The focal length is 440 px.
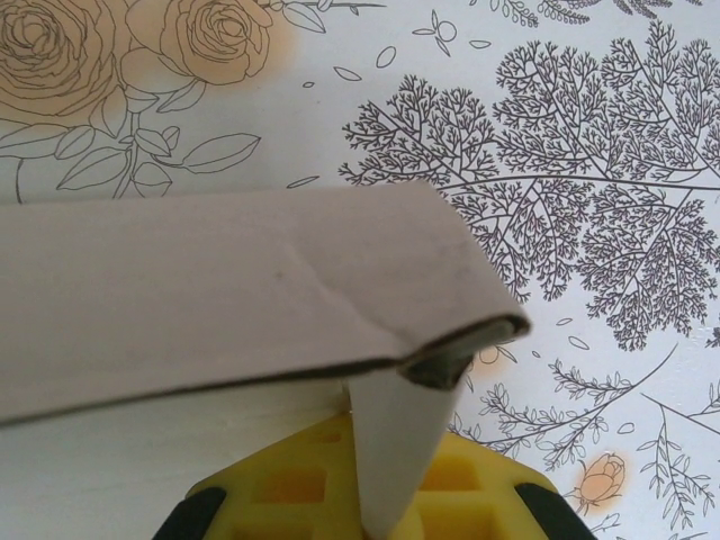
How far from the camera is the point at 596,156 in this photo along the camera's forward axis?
142 mm

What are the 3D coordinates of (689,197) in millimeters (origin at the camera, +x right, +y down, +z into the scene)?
(114, -25, 152)

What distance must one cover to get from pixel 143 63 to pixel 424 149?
0.253 feet

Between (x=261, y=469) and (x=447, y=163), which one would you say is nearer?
(x=261, y=469)

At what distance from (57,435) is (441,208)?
0.385 feet

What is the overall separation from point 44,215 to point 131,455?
65 mm

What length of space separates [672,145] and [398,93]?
9.8cm

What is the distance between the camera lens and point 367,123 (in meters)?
0.123

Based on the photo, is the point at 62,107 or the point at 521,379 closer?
the point at 62,107

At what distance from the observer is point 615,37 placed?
0.139m

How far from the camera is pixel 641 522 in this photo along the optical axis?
160 mm

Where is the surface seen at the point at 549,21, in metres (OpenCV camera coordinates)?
(0.057, -0.076, 0.133)

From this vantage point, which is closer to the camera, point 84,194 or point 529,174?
point 84,194

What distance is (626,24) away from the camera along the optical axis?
14.0cm

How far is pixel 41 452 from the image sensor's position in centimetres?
11.0

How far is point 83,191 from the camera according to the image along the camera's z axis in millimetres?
108

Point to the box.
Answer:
(203, 294)

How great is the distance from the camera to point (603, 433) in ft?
0.499
